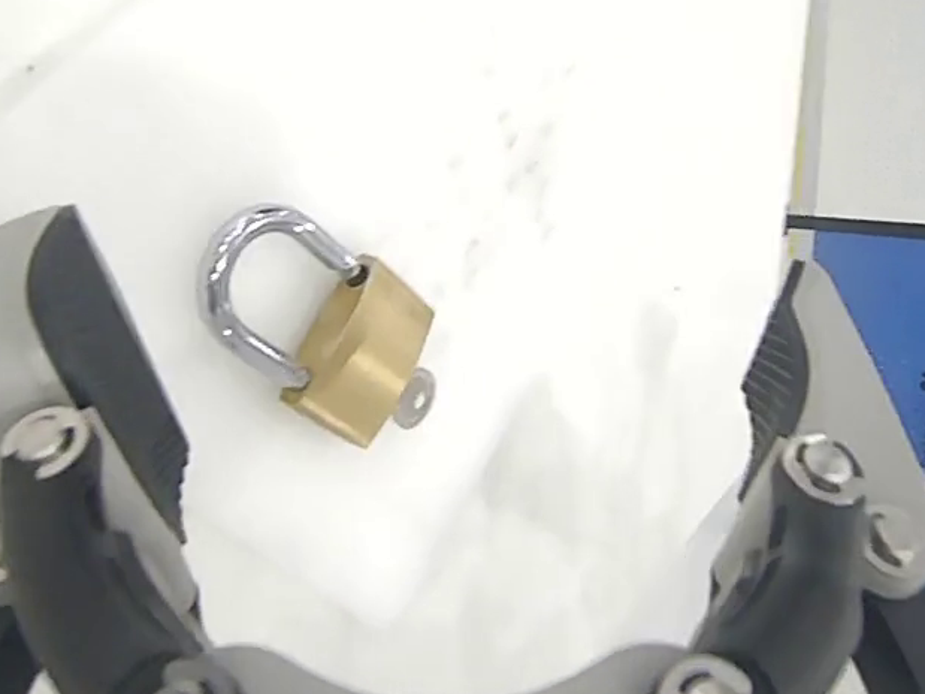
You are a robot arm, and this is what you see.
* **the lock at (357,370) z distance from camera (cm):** 18.3
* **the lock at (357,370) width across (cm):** 4.2
